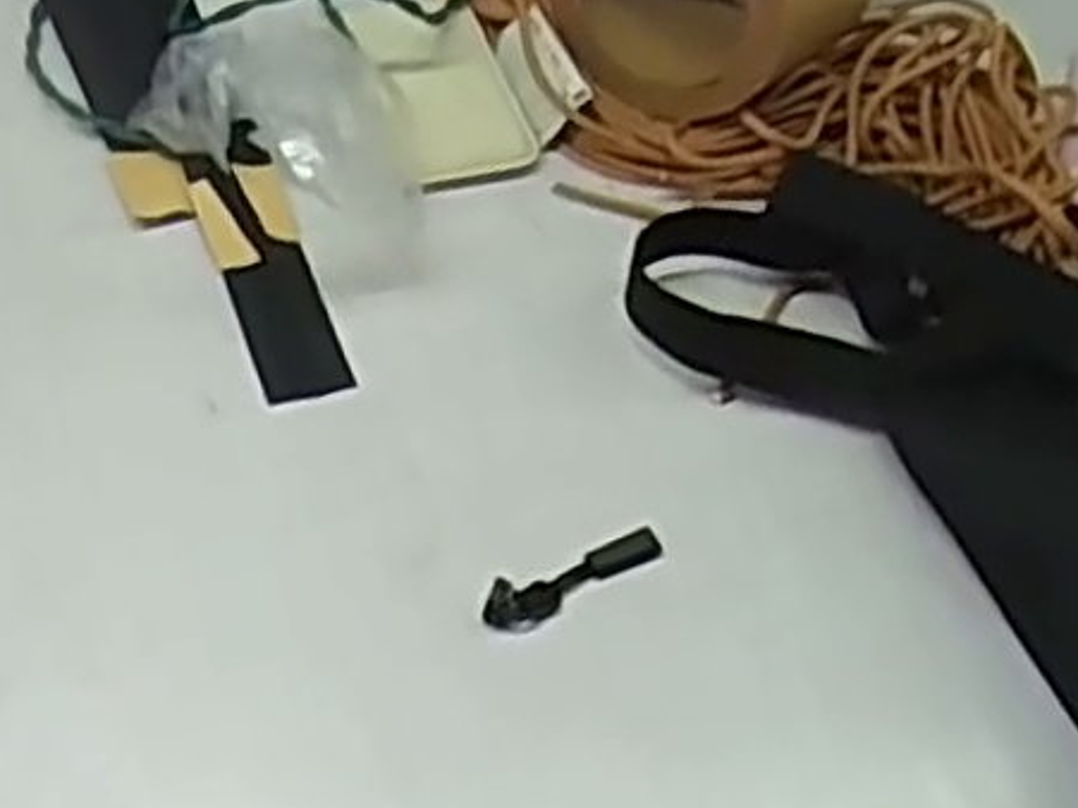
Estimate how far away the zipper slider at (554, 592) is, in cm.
47.6
